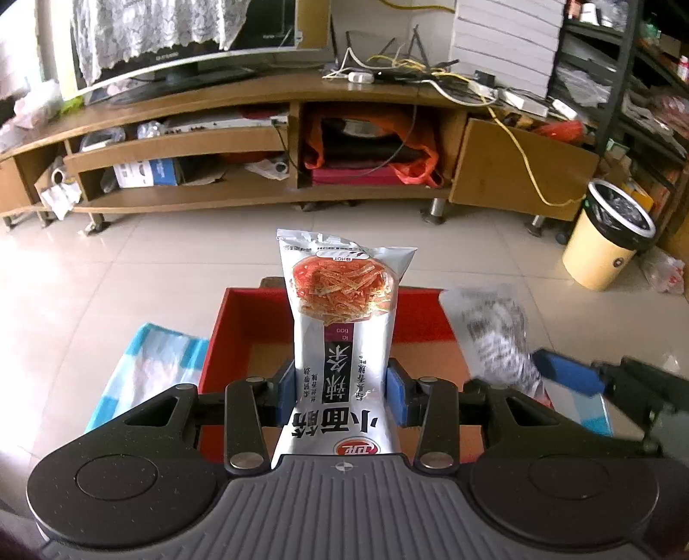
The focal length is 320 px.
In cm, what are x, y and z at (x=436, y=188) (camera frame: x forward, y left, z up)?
(78.9, -24.2, 27.1)

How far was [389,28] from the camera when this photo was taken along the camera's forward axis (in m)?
0.747

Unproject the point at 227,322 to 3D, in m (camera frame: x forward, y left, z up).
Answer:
(0.275, 0.105, -0.028)

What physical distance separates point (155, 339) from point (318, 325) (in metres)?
0.274

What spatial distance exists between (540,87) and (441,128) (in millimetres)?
481

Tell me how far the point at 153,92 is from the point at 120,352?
28.00 inches

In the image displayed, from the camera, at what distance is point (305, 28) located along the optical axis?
615 millimetres

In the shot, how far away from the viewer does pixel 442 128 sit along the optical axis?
78.3 cm

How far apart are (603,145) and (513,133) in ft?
1.217

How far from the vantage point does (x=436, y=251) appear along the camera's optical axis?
0.832 m

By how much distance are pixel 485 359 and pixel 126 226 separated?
3.499 ft

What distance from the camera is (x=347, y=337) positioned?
5.28 inches

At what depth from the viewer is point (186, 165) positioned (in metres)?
0.782

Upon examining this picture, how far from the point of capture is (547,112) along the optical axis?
2.217 ft

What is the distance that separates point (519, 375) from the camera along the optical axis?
0.154m

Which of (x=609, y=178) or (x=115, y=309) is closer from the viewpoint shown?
(x=115, y=309)

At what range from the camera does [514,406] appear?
0.270 feet

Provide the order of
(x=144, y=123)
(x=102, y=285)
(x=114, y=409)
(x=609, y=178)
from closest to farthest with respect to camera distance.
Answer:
(x=114, y=409) < (x=144, y=123) < (x=102, y=285) < (x=609, y=178)

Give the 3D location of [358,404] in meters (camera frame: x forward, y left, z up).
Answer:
(0.132, -0.006, -0.048)

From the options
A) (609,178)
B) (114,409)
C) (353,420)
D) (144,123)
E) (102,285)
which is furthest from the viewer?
(609,178)

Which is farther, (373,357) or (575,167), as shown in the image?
(575,167)

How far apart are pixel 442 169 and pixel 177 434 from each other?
2.897 feet

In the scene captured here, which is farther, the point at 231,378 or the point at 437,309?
the point at 437,309
